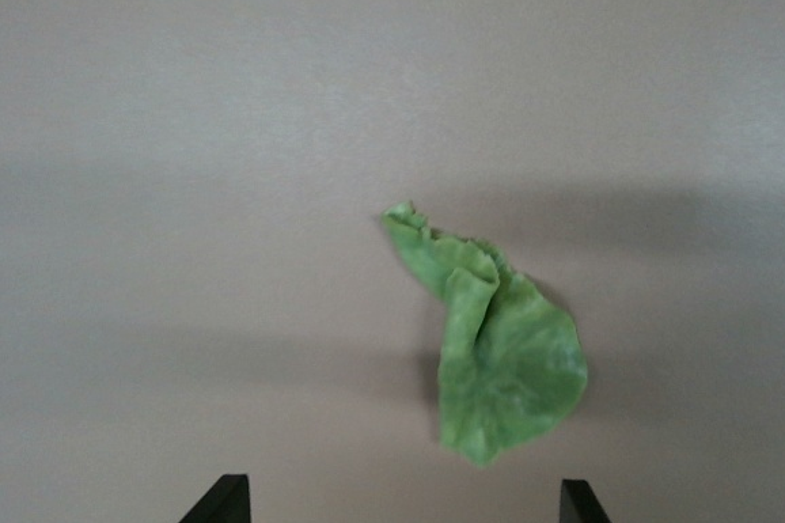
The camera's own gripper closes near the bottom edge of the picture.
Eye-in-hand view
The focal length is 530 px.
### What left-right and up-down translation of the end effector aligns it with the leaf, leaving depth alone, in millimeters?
right: 49 mm and up: 16 mm

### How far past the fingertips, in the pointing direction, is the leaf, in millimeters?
123 mm

